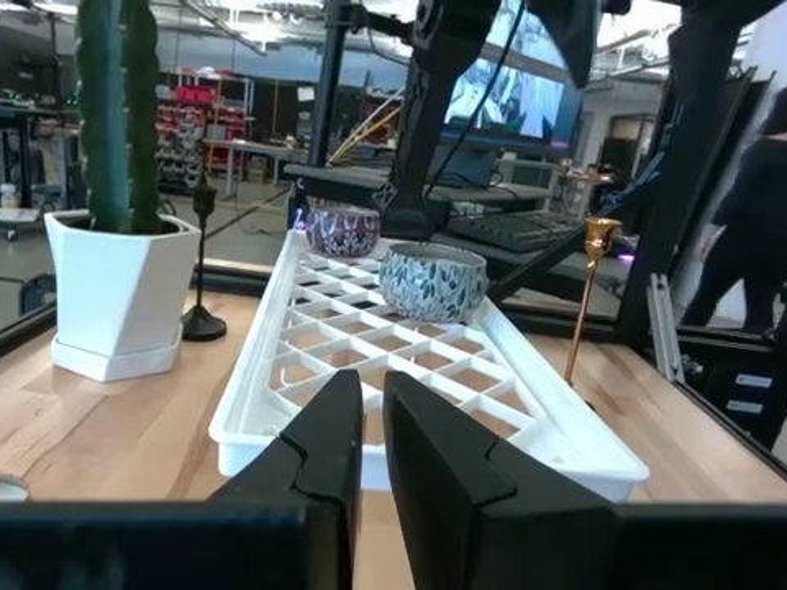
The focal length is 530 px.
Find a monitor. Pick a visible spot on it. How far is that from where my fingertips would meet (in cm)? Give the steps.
Where the fingertips would meet: at (375, 393), depth ≈ 11.0 cm
Monitor: at (17, 54), depth ≈ 329.3 cm
Ahead = object depth - fingertip depth = 329.3 - 11.0 = 318.3 cm
Right of the fingertips ≈ -194.4 cm
Down from the fingertips ≈ -155.9 cm
Total distance = sqrt(ahead^2 + right^2 + down^2) = sqrt(318.3^2 + (-194.4)^2 + (-155.9)^2) = 404.2 cm
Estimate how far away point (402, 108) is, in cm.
65.1
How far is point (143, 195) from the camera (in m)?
0.485
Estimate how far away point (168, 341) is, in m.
0.529
